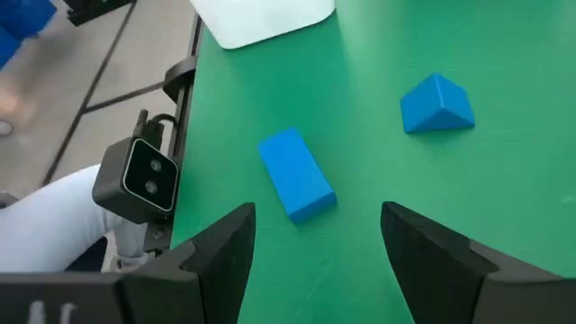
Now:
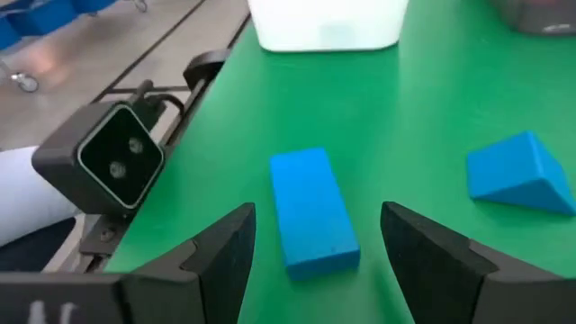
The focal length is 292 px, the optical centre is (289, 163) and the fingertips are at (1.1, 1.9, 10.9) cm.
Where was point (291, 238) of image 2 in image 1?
[286, 198]
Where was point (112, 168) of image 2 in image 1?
[147, 187]
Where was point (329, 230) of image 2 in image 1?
[311, 184]
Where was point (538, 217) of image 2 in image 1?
[452, 133]
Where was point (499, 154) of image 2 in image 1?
[418, 95]
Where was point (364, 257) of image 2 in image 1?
[339, 196]
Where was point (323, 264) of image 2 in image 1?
[312, 207]
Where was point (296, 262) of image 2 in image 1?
[293, 211]
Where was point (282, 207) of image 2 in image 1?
[275, 180]
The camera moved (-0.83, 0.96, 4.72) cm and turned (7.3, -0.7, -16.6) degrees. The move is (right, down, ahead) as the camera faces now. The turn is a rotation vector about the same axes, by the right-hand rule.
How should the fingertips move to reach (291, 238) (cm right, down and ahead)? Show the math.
In image 1: (286, 198)
Lens distortion: small
Without the rotation = (286, 198) rotated by (-7.3, 0.7, 16.6) degrees = (274, 234)
Parallax in x = 274 - 291 = -17 px
Pixels from centre = 274 - 289 = -15 px
Depth = (focal length · move right - pixels from centre · move ahead) / parallax = (292 · (-0.83) - (-15) · 4.72) / (-17) = (-242.36 - (-70.8)) / (-17) = -171.56 / (-17) = 10.1 cm
Right of the camera = (x - centre x) · depth / focal length = (291 - 289) · 10.1 / 292 = 0.1 cm
Down from the camera = (y - centre y) · depth / focal length = (238 - 163) · 10.1 / 292 = 2.6 cm
From the fingertips = (right, down, depth) - fingertips = (0.1, 2.6, 10.1) - (1.1, 1.9, 10.9) = (-1.0, 0.7, -0.8) cm
Is that point where the fingertips would close? yes
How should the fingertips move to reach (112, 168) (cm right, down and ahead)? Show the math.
In image 1: (147, 187)
Lens distortion: small
Without the rotation = (147, 187) rotated by (-7.3, 0.7, 16.6) degrees = (144, 183)
Parallax in x = 144 - 112 = 32 px
Pixels from centre = 144 - 289 = -145 px
Depth = (focal length · move right - pixels from centre · move ahead) / parallax = (292 · (-0.83) - (-145) · 4.72) / 32 = (-242.36 - (-684.4)) / 32 = 442.04 / 32 = 13.8 cm
Right of the camera = (x - centre x) · depth / focal length = (112 - 289) · 13.8 / 292 = -8.4 cm
Down from the camera = (y - centre y) · depth / focal length = (168 - 163) · 13.8 / 292 = 0.2 cm
From the fingertips = (right, down, depth) - fingertips = (-8.4, 0.2, 13.8) - (1.1, 1.9, 10.9) = (-9.5, -1.7, 2.9) cm
Is that point where the fingertips would close? no
